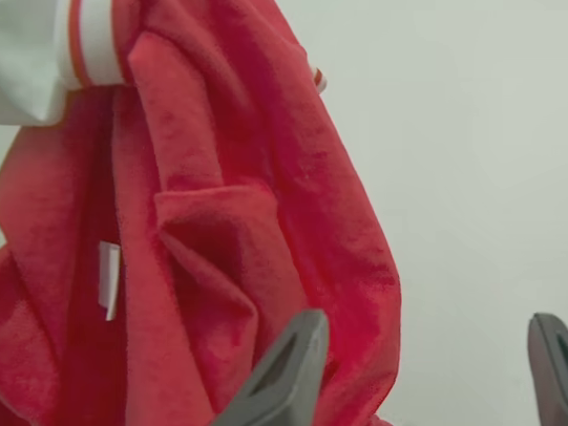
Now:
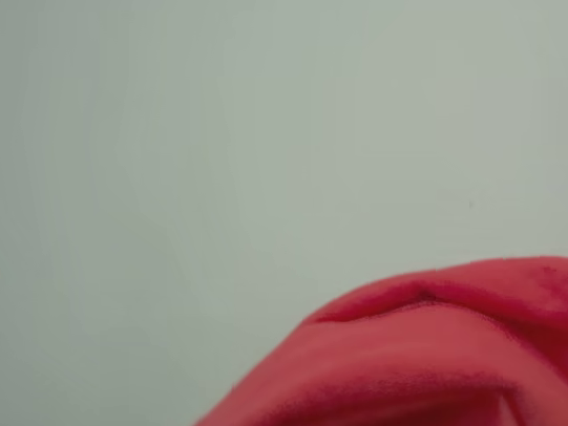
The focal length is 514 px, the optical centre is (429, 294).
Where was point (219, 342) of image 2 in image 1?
[486, 238]
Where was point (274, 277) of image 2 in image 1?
[546, 170]
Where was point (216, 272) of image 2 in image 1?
[487, 165]
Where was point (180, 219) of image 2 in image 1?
[454, 110]
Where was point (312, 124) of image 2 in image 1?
out of view
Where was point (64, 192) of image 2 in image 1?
[349, 87]
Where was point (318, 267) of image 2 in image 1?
out of view
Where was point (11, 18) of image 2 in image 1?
out of view
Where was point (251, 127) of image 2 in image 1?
out of view
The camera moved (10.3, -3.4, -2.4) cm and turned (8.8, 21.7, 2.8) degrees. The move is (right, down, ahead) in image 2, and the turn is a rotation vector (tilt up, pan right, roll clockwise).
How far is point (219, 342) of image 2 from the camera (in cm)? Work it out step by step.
In image 1: (486, 238)
Lens distortion: small
Without the rotation = (486, 238) rotated by (-8.8, -21.7, -2.8) degrees = (287, 320)
Shift in x = 287 - 219 = 68 px
Pixels from centre = 287 - 429 = -142 px
Depth = (focal length * move right - pixels from centre * move ahead) / shift = (514 * 10.3 - (-142) * (-2.4)) / 68 = (5294.2 - 340.8) / 68 = 4953.4 / 68 = 72.8 cm
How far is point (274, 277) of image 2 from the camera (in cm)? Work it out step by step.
In image 1: (546, 170)
Lens distortion: small
Without the rotation = (546, 170) rotated by (-8.8, -21.7, -2.8) degrees = (344, 252)
Shift in x = 344 - 274 = 70 px
Pixels from centre = 344 - 429 = -85 px
Depth = (focal length * move right - pixels from centre * move ahead) / shift = (514 * 10.3 - (-85) * (-2.4)) / 70 = (5294.2 - 204) / 70 = 5090.2 / 70 = 72.7 cm
